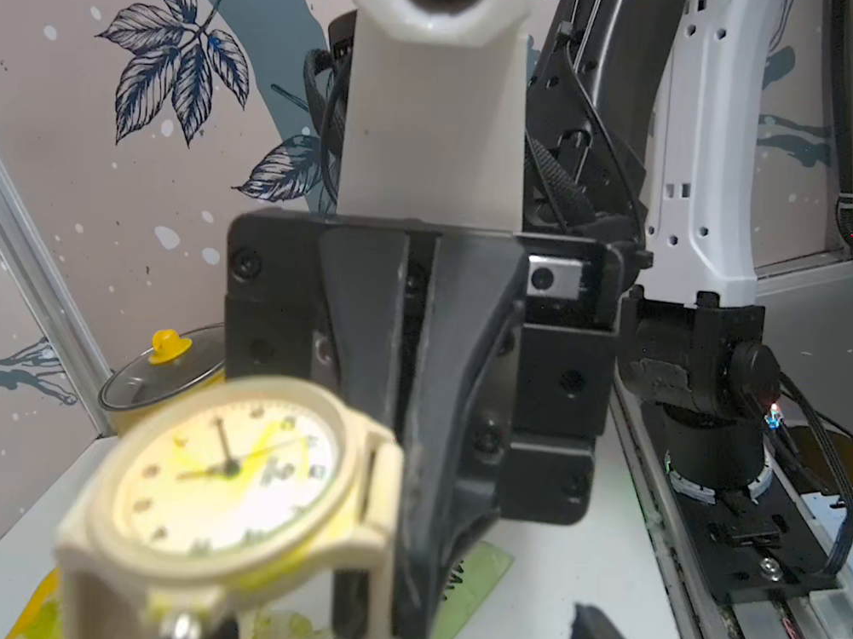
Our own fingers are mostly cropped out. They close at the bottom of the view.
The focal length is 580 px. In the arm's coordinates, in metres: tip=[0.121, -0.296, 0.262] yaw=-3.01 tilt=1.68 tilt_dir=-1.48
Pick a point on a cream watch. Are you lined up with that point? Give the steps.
Cream watch: pixel (242, 494)
Going straight down, the gripper lands at: (401, 628)
Offset right in the picture ≈ -0.003 m
Offset up in the picture ≈ -0.019 m (as if seen from straight overhead; perspective puts the point's pixel above the landing spot)
Picture right, in the arm's axes = (cos(yaw), sin(yaw)) = (cos(-3.01), sin(-3.01)) = (-0.991, -0.131)
Picture up, in the arm's axes = (-sin(yaw), cos(yaw)) = (0.131, -0.991)
Move = offset right × picture right + offset up × picture up = -0.003 × (-0.991, -0.131) + (-0.019) × (0.131, -0.991) = (0.000, 0.019) m
Target = tip + move = (0.121, -0.296) + (0.000, 0.019) = (0.121, -0.277) m
Distance to move = √(0.000² + 0.019²) = 0.019 m
Lined up (within 0.02 m)? 0.019 < 0.02, so yes
